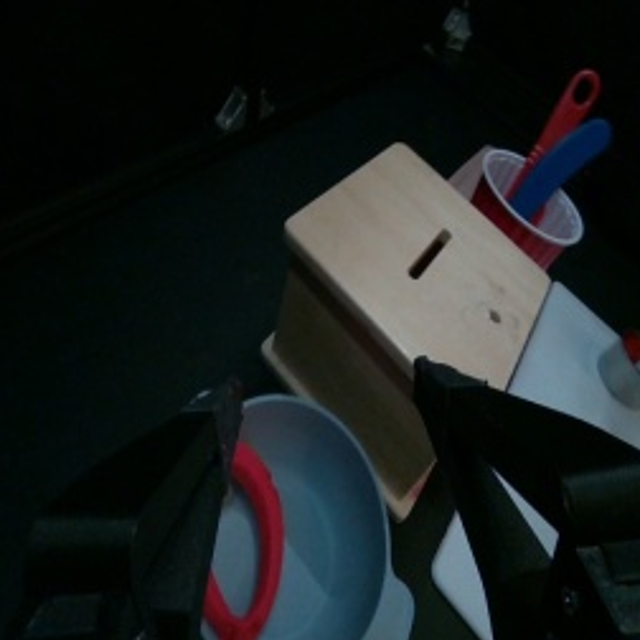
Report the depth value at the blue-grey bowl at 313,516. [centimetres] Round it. It's roughly 29 cm from the lens.
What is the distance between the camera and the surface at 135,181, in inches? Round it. About 16 in from the camera.
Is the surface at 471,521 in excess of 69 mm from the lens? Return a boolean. true
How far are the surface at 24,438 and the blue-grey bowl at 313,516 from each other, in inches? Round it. They're about 8 in apart.
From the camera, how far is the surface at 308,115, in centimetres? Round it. Approximately 58 cm.
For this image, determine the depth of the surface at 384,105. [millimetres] 641 mm.
